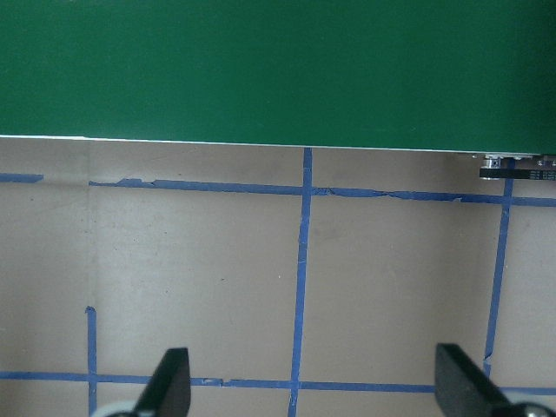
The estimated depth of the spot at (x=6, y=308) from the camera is 0.470 meters.
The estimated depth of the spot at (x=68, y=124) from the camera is 0.378 meters.
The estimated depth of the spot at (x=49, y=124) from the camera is 0.377 meters.
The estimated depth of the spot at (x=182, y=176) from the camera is 0.458 meters.
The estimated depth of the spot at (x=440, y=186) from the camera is 0.465 meters.
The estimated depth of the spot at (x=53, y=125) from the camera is 0.377 meters.
